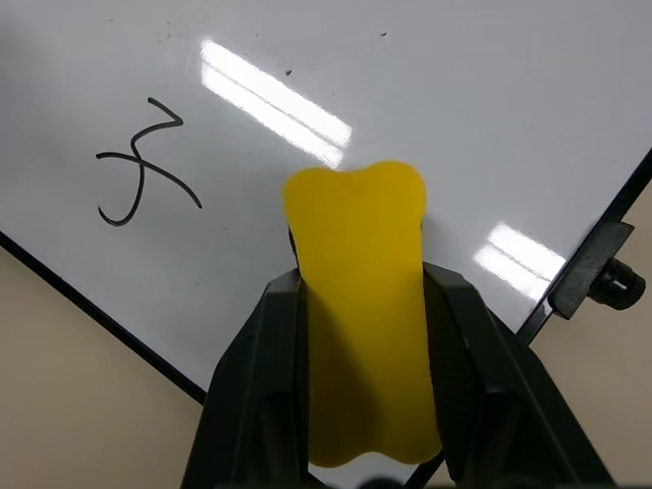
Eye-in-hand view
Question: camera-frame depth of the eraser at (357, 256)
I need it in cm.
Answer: 9.2 centimeters.

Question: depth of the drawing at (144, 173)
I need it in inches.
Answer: 5.8 inches.

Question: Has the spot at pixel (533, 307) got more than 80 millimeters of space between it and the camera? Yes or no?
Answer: Yes.

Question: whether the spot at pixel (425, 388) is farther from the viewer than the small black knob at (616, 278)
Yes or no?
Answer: No.

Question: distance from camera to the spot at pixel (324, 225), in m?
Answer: 0.094 meters.

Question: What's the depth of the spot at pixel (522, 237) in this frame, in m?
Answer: 0.127 meters.

